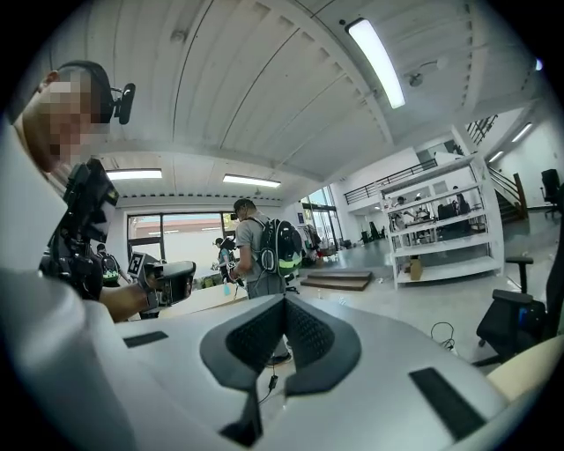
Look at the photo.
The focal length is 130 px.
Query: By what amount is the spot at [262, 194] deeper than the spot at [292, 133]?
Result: 2.21 m
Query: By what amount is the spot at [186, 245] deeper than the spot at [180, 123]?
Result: 1.93 m
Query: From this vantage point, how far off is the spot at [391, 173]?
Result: 5.88 m
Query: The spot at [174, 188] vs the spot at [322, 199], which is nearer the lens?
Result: the spot at [174, 188]
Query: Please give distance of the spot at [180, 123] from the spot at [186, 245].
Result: 2.91 m
